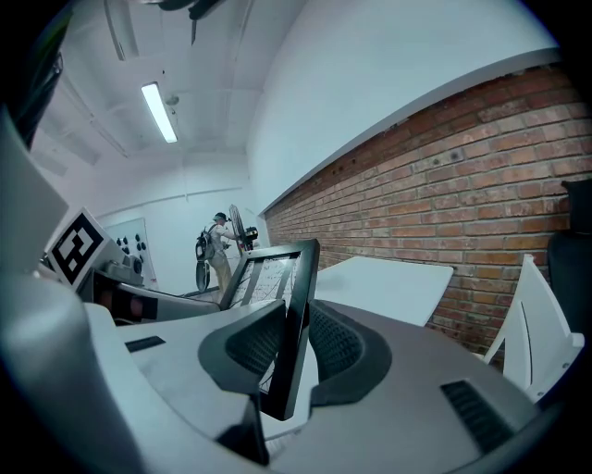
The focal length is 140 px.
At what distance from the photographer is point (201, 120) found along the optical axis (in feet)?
6.014

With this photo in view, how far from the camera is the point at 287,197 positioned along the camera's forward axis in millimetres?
1806

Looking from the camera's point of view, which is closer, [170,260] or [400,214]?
[400,214]

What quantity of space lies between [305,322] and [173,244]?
11.401ft

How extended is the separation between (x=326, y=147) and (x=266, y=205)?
154.9cm

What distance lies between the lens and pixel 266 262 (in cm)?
14.3

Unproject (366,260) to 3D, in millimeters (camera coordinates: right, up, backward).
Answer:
(421, -160, -795)

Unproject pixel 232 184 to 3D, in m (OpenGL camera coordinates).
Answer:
(-1.483, 1.136, -2.946)

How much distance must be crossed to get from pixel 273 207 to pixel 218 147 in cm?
217.6

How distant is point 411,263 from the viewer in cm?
57.6

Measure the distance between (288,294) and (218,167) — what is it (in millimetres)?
3610

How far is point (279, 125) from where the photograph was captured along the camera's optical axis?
1.286 metres

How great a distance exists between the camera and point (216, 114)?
181.4 centimetres

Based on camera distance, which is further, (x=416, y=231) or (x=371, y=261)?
(x=371, y=261)

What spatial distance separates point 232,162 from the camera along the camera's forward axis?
2.934m

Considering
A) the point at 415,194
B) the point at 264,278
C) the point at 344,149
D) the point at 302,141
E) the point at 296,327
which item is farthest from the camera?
the point at 302,141

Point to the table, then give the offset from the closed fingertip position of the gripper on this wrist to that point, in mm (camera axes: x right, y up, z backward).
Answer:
(389, 283), offset (368, -140, -368)

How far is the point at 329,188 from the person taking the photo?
1055mm
